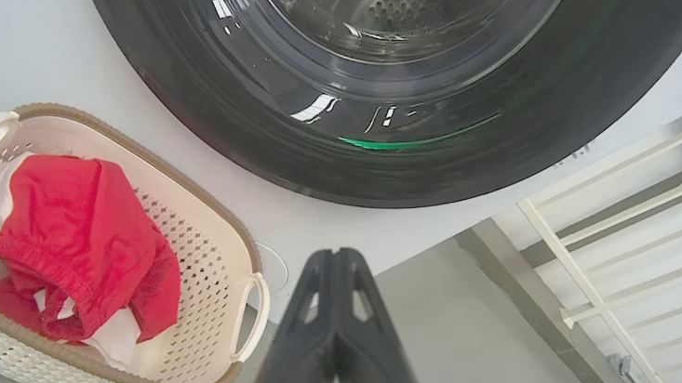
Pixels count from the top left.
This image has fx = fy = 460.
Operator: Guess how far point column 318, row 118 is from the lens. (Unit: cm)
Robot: roughly 41.3 centimeters
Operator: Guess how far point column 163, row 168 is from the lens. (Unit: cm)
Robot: roughly 48.6 centimeters
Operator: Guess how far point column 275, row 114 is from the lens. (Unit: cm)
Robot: roughly 40.6 centimeters
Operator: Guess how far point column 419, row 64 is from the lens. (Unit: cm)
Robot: roughly 41.1 centimeters
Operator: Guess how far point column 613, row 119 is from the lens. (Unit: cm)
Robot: roughly 36.2 centimeters
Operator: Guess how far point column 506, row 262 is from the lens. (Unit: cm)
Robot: roughly 154.8 centimeters
